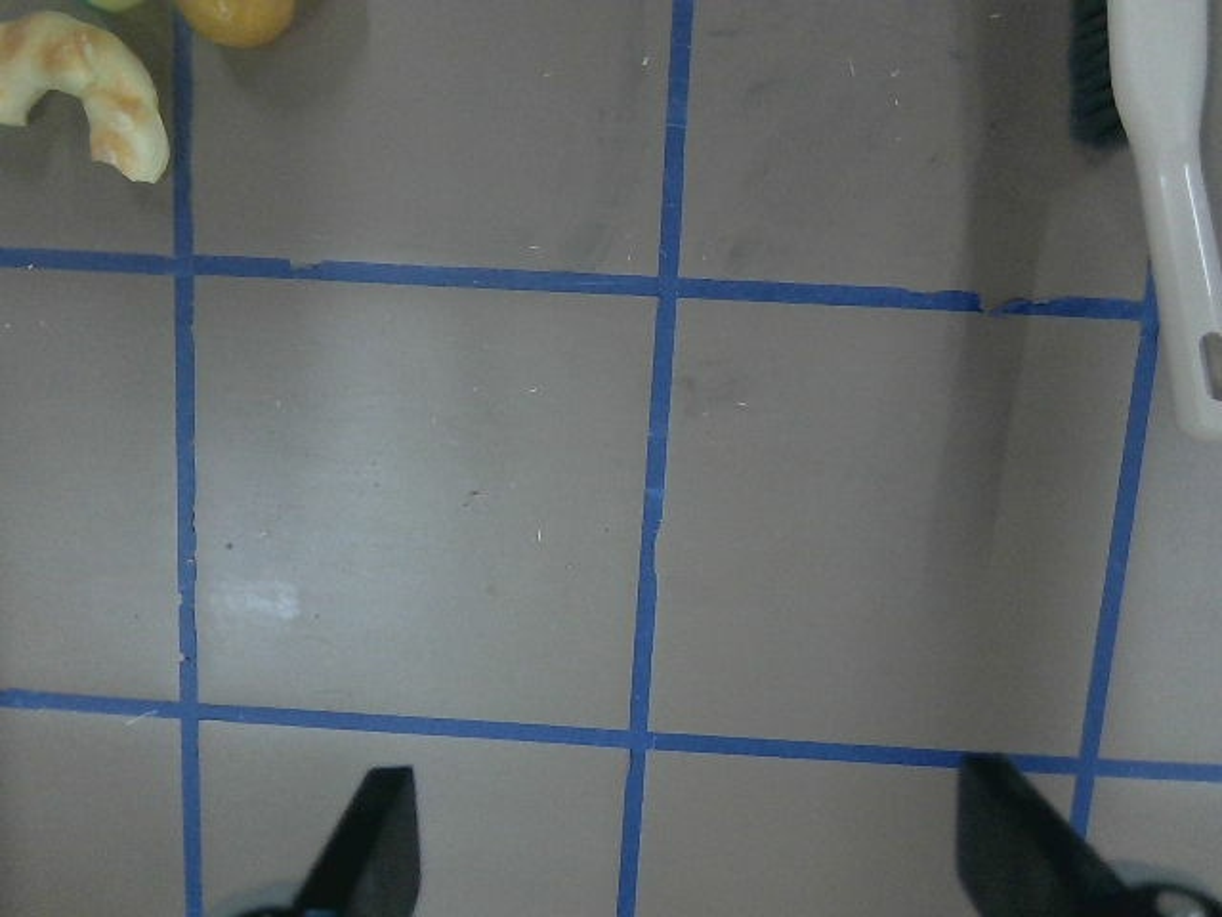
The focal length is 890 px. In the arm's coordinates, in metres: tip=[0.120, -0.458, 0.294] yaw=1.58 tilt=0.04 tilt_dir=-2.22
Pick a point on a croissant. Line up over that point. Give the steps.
Croissant: at (48, 48)
Going straight down, the gripper lands at: (661, 526)
Offset right in the image ≈ -0.282 m
Offset up in the image ≈ 0.235 m
Image right, in the arm's axes = (cos(yaw), sin(yaw)) = (cos(1.58), sin(1.58)) = (-0.009, 1.000)
Image up, in the arm's axes = (-sin(yaw), cos(yaw)) = (-1.000, -0.009)
Move = offset right * image right + offset up * image up = -0.282 * (-0.009, 1.000) + 0.235 * (-1.000, -0.009) = (-0.232, -0.284) m
New position = tip + move = (0.120, -0.458) + (-0.232, -0.284) = (-0.112, -0.742) m
Distance to move = sqrt((-0.232)^2 + (-0.284)^2) = 0.367 m
Lined up already (within 0.02 m)? 0.367 >= 0.02, so no
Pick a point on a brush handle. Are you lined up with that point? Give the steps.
Brush handle: at (1156, 37)
Going straight down, the gripper lands at: (661, 526)
Offset right in the image ≈ 0.208 m
Offset up in the image ≈ 0.212 m
Image right, in the arm's axes = (cos(yaw), sin(yaw)) = (cos(1.58), sin(1.58)) = (-0.009, 1.000)
Image up, in the arm's axes = (-sin(yaw), cos(yaw)) = (-1.000, -0.009)
Move = offset right * image right + offset up * image up = 0.208 * (-0.009, 1.000) + 0.212 * (-1.000, -0.009) = (-0.214, 0.206) m
New position = tip + move = (0.120, -0.458) + (-0.214, 0.206) = (-0.094, -0.252) m
Distance to move = sqrt((-0.214)^2 + 0.206^2) = 0.297 m
Lined up (within 0.02 m)? 0.297 >= 0.02, so no
